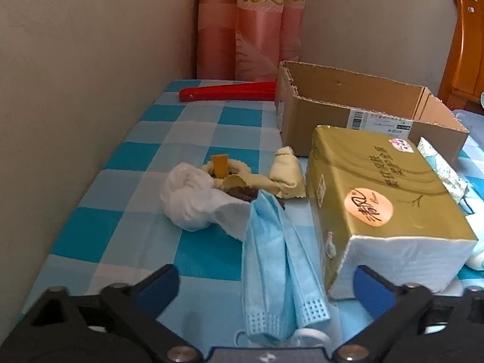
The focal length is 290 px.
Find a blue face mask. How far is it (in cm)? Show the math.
Location: (282, 288)
Edge pixels: (241, 274), (308, 256)
Size in pixels = √((308 − 241)² + (274 − 256)²) = 69 px
True size ≈ 3.4 cm
Depth = focal length × true size ÷ size in pixels = 290 × 3.4 ÷ 69 = 14.3 cm
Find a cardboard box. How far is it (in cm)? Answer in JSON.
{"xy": [319, 89], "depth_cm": 38.7}
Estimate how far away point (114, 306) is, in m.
0.08
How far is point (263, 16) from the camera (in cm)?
47.0
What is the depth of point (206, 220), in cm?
19.6
